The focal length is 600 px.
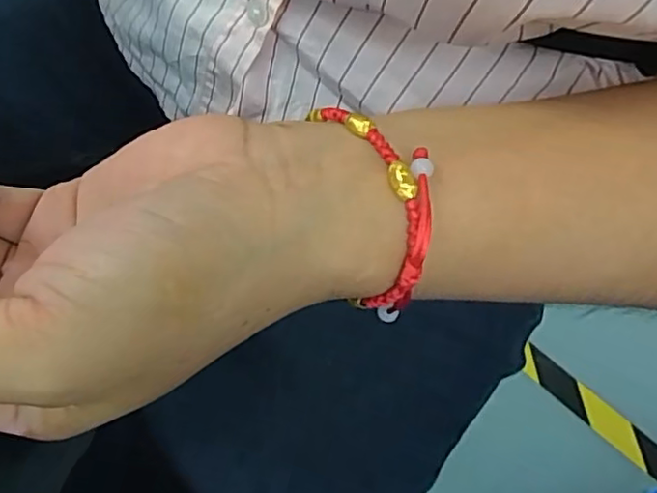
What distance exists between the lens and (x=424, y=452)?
333mm

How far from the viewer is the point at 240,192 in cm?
14.1

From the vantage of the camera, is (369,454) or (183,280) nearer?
(183,280)

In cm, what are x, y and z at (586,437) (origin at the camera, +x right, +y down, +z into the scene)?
(34.4, 26.2, 94.2)

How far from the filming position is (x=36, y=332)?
119 mm

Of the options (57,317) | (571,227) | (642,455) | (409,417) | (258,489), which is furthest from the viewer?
(642,455)

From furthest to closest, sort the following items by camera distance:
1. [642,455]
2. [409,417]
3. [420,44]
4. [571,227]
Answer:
[642,455], [409,417], [420,44], [571,227]

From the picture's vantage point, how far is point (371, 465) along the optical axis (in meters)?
0.31

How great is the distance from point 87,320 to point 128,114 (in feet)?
1.03

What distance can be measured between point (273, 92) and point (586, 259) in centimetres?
16.2

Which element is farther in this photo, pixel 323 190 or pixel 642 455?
pixel 642 455

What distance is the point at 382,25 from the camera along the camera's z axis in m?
0.26

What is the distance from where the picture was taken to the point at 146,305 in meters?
0.12

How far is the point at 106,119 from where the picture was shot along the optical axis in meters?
0.41

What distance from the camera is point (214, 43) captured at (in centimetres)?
28.6

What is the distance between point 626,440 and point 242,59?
870mm

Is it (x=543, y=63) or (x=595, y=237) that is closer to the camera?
(x=595, y=237)

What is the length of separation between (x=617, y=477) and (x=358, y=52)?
845 millimetres

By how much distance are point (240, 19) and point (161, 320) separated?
195 millimetres

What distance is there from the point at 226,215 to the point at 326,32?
156 mm

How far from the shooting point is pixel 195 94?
0.32 metres

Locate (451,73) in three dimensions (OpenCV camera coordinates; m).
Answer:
(0.050, -0.074, 0.266)

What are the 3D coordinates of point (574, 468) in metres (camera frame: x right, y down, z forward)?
(0.320, 0.299, 0.922)
